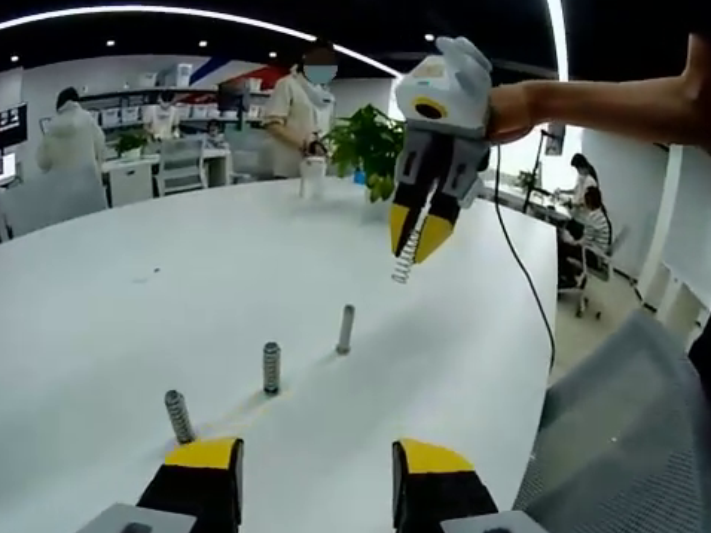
Distance of the bare pin located at (345, 331) from the lens?
Roughly 13.4 inches.
Out of the spot at (271, 489) and the spot at (405, 294), which one is the farther away?
The farther one is the spot at (405, 294).
Give me the range from the camera to the spot at (208, 265).
The depth is 19.9 inches.
